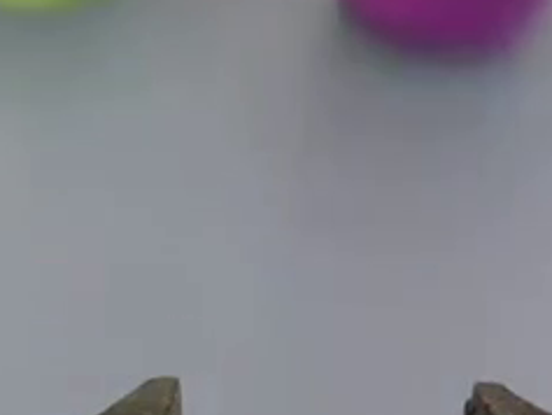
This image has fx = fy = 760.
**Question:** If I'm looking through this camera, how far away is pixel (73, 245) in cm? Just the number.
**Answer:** 31.6

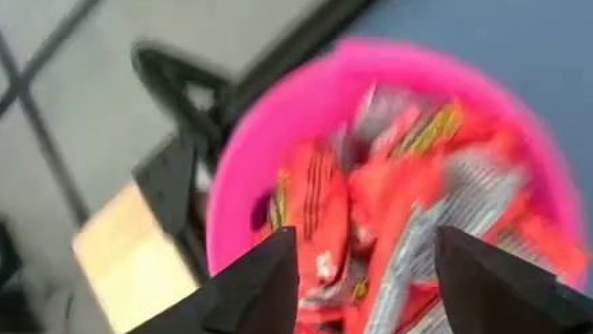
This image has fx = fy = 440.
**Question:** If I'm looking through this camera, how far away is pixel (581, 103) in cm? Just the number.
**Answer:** 23.1

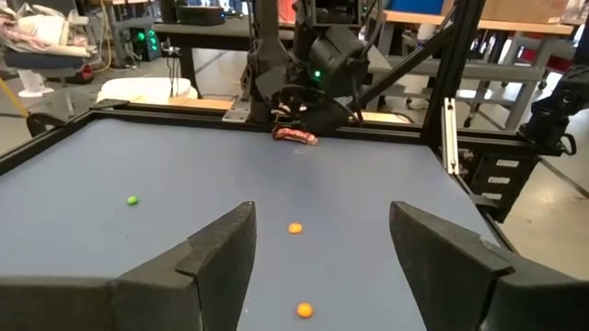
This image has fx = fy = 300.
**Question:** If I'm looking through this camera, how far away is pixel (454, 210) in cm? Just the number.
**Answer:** 44.2

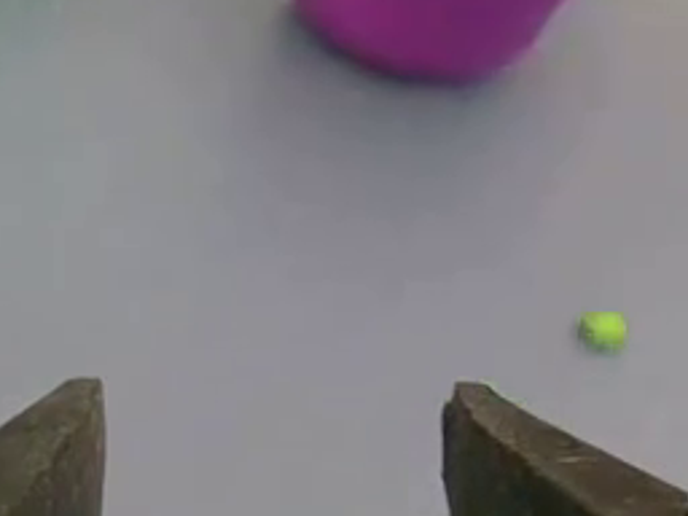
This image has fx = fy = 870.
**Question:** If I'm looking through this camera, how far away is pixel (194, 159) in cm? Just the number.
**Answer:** 32.0

